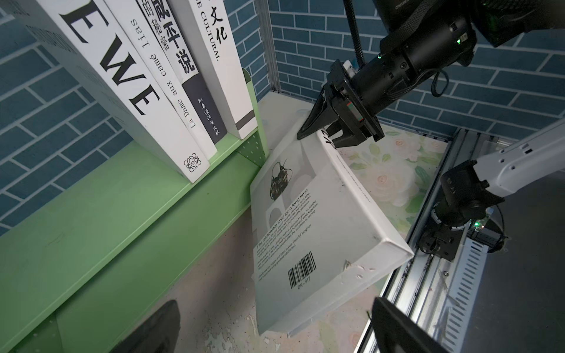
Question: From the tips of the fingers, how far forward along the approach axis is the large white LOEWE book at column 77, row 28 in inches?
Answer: 5.4

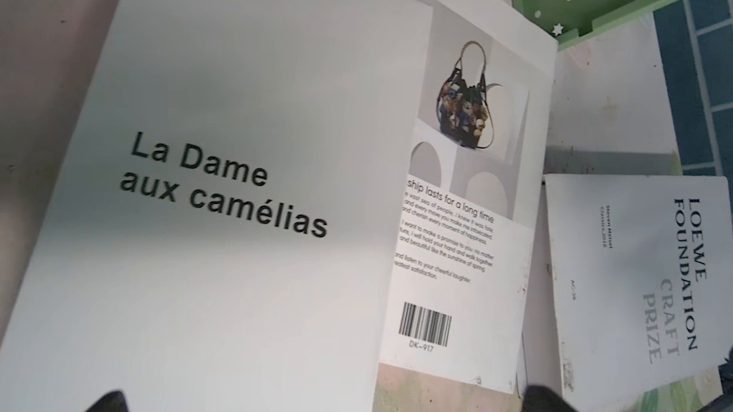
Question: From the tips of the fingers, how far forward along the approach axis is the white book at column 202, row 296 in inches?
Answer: 3.4

